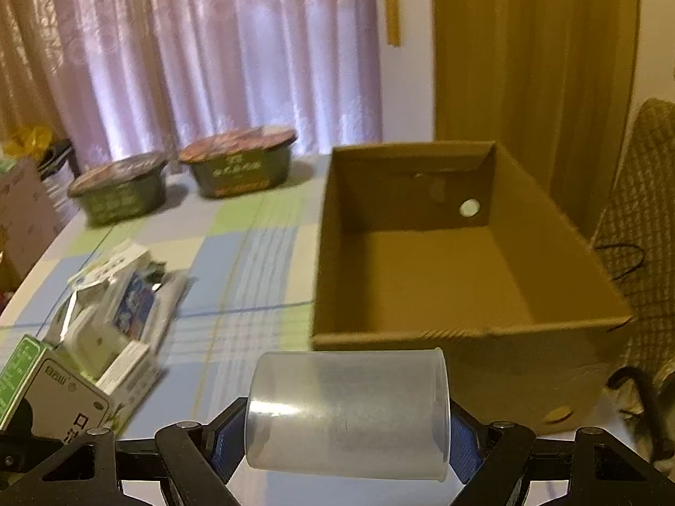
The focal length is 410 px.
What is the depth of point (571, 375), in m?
0.25
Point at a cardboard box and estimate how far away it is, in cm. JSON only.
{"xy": [503, 286], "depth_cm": 45.6}
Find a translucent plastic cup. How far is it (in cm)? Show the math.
Pixel: (338, 413)
Opposite edges: (247, 414), (450, 414)
Apparent size = 450 - 247 = 203 px
Real size ≈ 6.4 cm
Depth = focal length * real size / apparent size = 410 * 6.4 / 203 = 12.9 cm
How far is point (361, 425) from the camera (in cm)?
12.0
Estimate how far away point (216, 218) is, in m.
0.64
